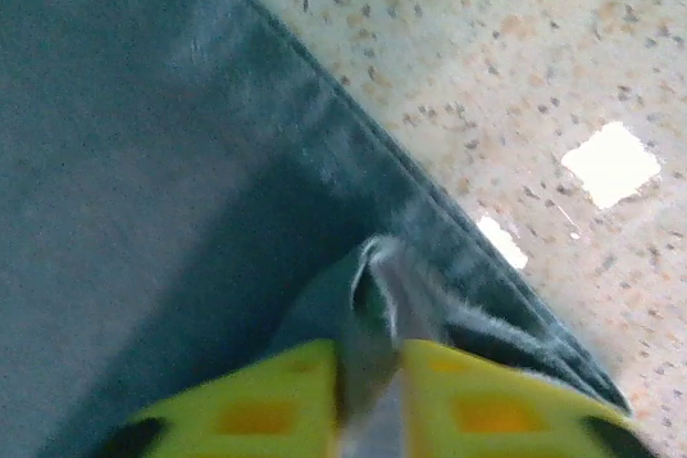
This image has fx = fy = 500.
Question for the scene: gripper goes 7 cm ahead in its facing direction — is the fabric located at (x=163, y=167) still beyond it?
Answer: no
Identify whether the fabric located at (x=163, y=167) is left or right of the gripper in the image.
Answer: left
